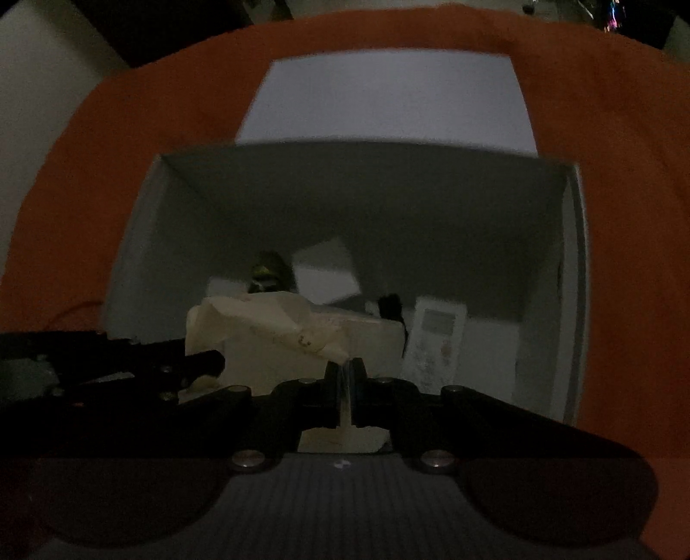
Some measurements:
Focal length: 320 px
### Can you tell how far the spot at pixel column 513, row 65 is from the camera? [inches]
13.9 in

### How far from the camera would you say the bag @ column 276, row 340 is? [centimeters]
15.1 cm

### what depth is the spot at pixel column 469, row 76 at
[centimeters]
33.3 cm

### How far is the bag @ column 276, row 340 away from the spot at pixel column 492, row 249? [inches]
9.4 in

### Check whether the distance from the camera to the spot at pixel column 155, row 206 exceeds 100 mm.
yes

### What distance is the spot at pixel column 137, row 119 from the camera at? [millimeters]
527 mm

